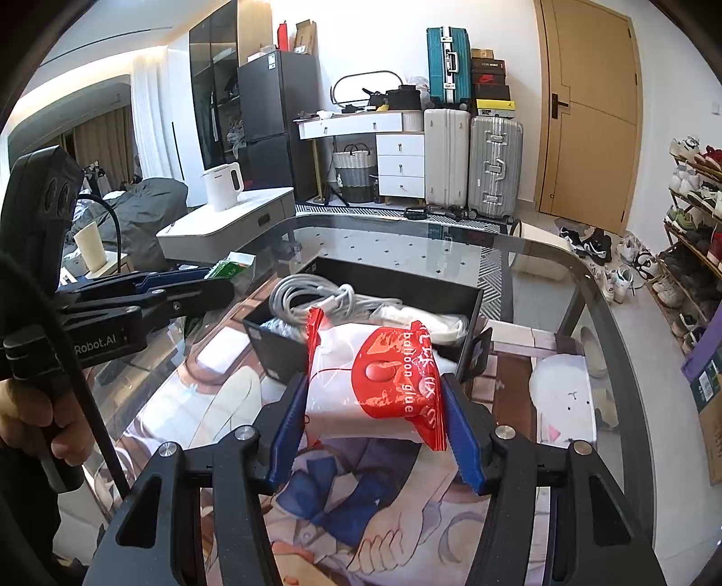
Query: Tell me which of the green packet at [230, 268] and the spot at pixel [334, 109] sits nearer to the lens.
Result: green packet at [230, 268]
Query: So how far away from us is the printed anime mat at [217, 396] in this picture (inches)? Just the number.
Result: 9.4
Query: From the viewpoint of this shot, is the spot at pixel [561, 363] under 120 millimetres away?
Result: no
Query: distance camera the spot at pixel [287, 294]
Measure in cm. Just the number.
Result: 20.6
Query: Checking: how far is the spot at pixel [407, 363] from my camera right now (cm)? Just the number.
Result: 10.9
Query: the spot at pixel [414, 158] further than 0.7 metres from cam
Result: yes
